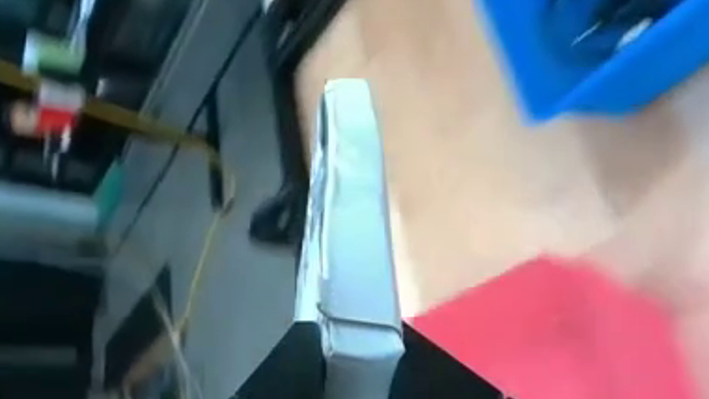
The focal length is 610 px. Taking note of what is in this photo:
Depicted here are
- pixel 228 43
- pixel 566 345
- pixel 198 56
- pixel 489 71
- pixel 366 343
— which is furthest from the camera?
pixel 198 56

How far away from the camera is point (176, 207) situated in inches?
130.99

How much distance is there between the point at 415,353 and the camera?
3.44 inches

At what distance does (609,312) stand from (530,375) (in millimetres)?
98

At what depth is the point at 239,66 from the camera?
111.90 inches

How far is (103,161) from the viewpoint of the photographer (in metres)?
4.080

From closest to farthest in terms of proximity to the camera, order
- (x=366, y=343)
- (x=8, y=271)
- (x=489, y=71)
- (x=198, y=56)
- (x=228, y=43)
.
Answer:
(x=366, y=343) → (x=489, y=71) → (x=228, y=43) → (x=198, y=56) → (x=8, y=271)

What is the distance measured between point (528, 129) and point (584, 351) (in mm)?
127

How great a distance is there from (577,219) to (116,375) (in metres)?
3.955

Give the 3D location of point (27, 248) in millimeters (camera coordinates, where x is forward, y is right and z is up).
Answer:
(3979, -2296, -340)

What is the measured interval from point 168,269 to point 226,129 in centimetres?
93.5

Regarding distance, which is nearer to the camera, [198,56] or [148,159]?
[198,56]

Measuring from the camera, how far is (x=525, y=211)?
13.75 inches

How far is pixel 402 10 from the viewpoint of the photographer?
477 millimetres

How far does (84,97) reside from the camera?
6.996ft

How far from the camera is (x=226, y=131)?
9.384ft

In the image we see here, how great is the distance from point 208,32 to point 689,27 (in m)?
3.242

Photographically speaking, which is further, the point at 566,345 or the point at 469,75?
the point at 469,75

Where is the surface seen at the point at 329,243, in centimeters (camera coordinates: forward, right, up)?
(10.2, -0.5, -0.7)

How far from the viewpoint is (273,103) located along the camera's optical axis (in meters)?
0.594

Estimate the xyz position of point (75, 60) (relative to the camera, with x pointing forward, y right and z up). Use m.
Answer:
(2.051, -0.980, 0.489)

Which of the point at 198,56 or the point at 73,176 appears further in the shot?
the point at 73,176

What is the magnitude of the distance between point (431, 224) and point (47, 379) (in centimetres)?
399.5
